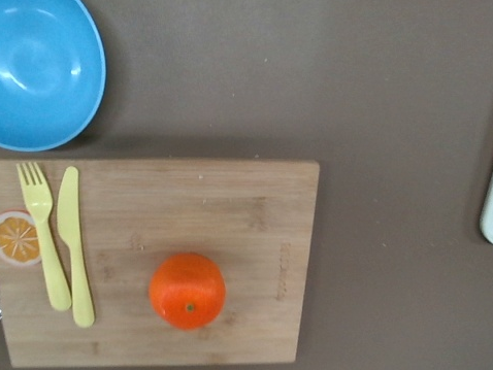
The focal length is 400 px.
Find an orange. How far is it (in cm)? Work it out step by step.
Location: (188, 288)
Edge pixels: (166, 321), (210, 259)
Apparent span = sqrt((210 - 166)^2 + (321 - 259)^2) = 76 px
Real span ≈ 7.3 cm
Depth = focal length * real span / apparent span = 400 * 7.3 / 76 = 38.4 cm
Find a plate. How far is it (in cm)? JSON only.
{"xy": [13, 59], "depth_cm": 33.2}
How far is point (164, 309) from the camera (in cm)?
37.8
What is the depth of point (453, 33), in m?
0.356
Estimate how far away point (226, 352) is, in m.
0.463
